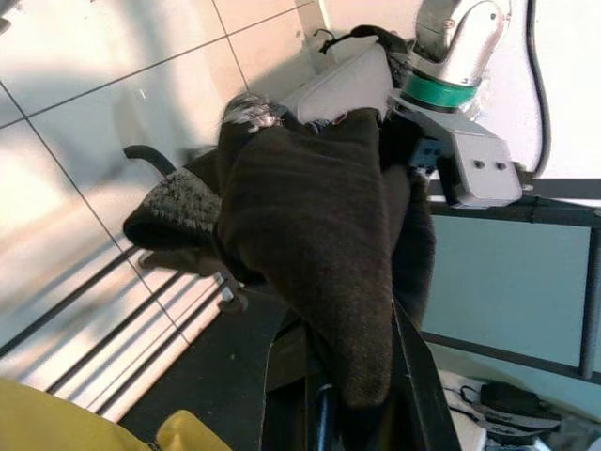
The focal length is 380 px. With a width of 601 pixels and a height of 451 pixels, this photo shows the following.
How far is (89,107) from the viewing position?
753mm

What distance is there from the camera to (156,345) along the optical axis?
0.861 meters

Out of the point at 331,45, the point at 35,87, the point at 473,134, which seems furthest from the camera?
the point at 331,45

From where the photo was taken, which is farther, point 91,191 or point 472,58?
point 91,191

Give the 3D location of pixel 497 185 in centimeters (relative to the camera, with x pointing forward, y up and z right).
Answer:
(20.7, 1.9, 10.7)

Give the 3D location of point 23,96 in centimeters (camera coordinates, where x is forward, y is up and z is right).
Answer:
(66.2, 21.9, -49.3)

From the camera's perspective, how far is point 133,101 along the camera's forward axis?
32.29 inches

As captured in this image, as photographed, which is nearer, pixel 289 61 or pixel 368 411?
pixel 368 411

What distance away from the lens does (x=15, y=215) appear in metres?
0.676

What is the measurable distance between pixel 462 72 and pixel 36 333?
2.655 feet

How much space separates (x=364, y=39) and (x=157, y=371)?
100.4cm

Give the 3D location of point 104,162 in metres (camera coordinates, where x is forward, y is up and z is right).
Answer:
(0.773, 0.120, -0.407)

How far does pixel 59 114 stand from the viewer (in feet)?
2.336

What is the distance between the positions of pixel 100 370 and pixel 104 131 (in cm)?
49.4

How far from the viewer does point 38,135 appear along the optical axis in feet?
2.263

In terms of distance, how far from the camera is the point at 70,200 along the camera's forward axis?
29.24 inches

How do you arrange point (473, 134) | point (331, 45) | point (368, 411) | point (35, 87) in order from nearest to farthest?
point (368, 411) < point (473, 134) < point (35, 87) < point (331, 45)

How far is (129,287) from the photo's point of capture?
0.824 meters

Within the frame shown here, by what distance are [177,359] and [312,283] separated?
3.109 feet

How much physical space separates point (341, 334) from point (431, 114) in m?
0.206

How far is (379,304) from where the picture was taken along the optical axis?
70 millimetres

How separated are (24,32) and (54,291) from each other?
472mm

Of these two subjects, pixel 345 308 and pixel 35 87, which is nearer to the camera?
pixel 345 308
